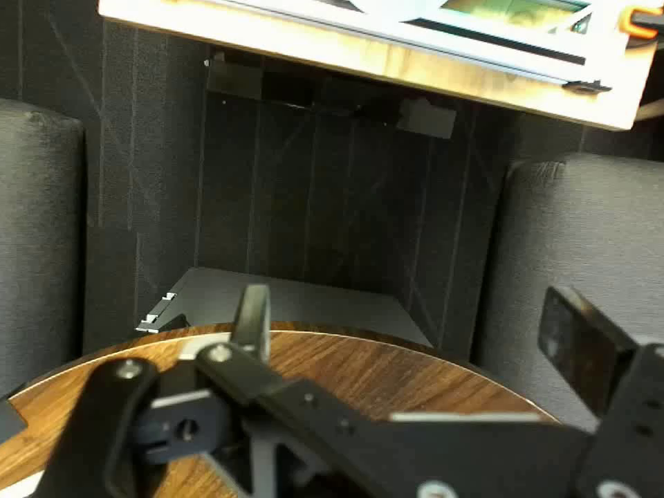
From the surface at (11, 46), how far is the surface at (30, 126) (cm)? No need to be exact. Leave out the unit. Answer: 50
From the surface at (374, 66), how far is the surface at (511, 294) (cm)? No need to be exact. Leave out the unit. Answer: 86
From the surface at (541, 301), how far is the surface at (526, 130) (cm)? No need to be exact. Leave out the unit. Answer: 55
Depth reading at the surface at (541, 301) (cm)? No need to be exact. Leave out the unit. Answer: 121
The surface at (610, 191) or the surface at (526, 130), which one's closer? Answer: surface at (610, 191)
